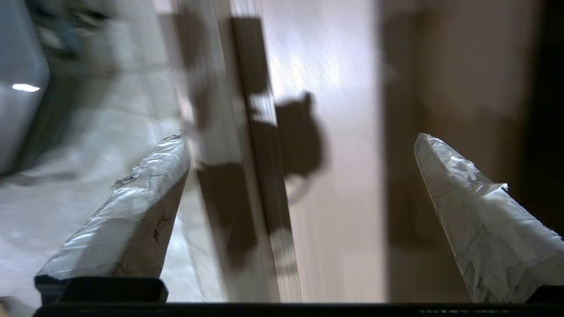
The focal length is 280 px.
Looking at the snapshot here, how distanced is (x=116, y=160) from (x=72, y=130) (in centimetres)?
9.3

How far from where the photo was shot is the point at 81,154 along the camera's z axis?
1.802 ft

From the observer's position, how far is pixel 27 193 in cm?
57.6

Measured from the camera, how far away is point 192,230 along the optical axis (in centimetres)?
76.2

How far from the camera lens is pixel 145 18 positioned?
0.499m

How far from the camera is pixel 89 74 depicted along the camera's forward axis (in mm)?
513

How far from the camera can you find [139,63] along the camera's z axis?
517 millimetres

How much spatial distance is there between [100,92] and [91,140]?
0.313 ft

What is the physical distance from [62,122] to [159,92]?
19.2 cm

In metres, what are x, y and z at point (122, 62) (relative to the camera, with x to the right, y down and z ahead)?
(-0.295, -0.181, 0.514)

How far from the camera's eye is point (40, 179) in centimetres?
55.9

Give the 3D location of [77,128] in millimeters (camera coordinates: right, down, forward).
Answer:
(-393, -63, 535)

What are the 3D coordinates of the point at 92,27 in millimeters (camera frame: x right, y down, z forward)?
(-338, -237, 497)

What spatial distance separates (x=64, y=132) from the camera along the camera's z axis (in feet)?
1.751

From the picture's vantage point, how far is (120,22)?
0.495m
